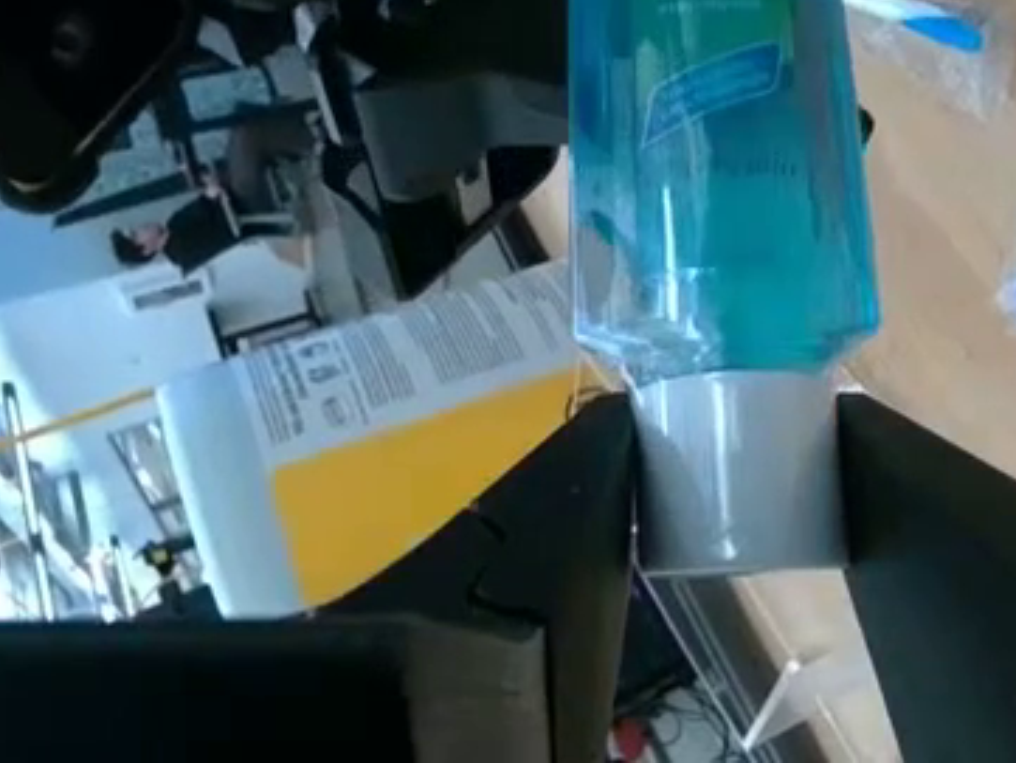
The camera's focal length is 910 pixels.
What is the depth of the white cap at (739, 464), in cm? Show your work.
Physical span ≈ 2.0 cm
Edges: (736, 372), (743, 571)
Span in the image = √((743 − 736)² + (571 − 372)²) = 199 px
Distance = focal length × physical span / span in the image = 910 × 2.0 / 199 = 9.1 cm
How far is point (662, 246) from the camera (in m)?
0.100
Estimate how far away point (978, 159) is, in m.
0.240
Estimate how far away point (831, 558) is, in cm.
9.4
